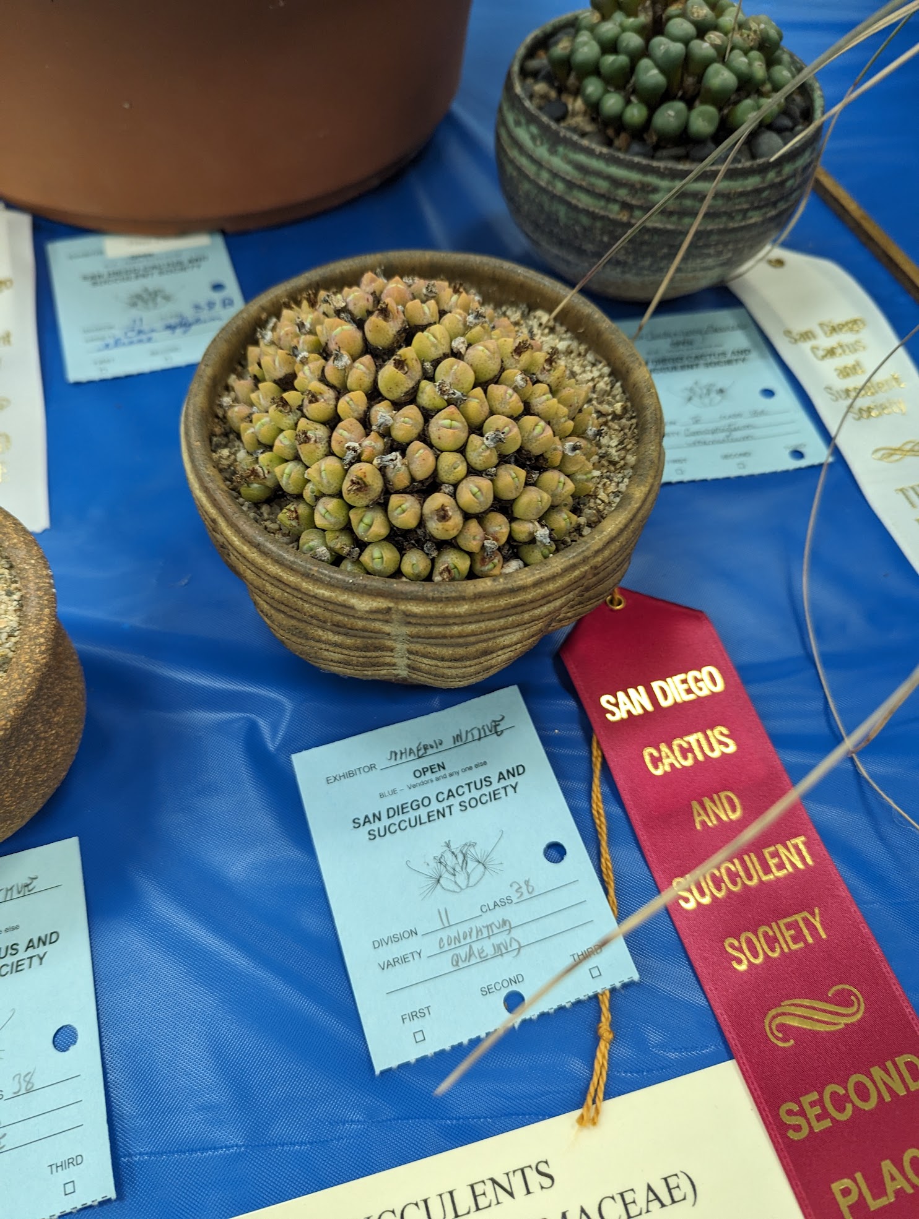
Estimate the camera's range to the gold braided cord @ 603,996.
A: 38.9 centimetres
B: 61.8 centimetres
A: 38.9 centimetres
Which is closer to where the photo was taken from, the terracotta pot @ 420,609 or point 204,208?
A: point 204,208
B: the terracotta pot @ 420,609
B: the terracotta pot @ 420,609
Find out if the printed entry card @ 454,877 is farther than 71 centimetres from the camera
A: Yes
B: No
B: No
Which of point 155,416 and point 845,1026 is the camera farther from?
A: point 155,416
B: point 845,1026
A: point 155,416
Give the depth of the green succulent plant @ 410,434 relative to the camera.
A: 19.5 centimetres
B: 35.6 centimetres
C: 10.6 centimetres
B: 35.6 centimetres
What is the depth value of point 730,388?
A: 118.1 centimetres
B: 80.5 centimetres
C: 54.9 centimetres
C: 54.9 centimetres
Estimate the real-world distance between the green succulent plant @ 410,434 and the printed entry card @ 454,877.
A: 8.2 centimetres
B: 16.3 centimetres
B: 16.3 centimetres
